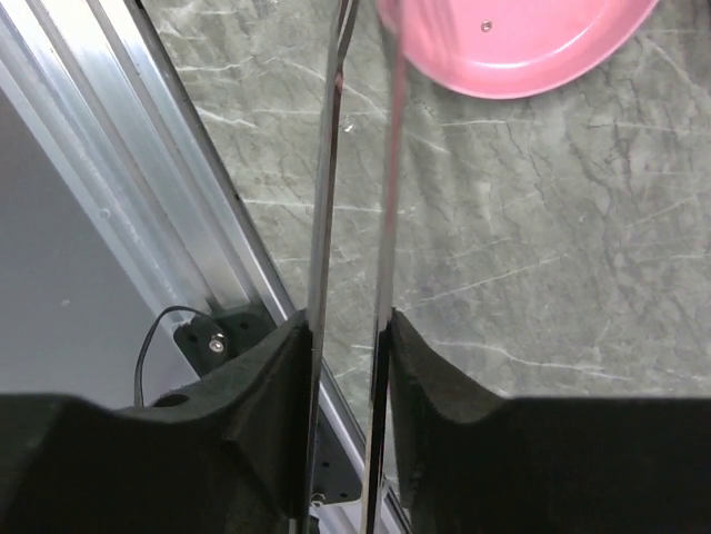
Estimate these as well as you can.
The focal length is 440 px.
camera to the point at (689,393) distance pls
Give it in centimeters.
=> 28.9 cm
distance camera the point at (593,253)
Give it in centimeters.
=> 24.7 cm
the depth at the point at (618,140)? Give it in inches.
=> 8.5 in
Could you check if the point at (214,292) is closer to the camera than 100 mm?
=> nope
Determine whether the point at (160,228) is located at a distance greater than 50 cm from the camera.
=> nope
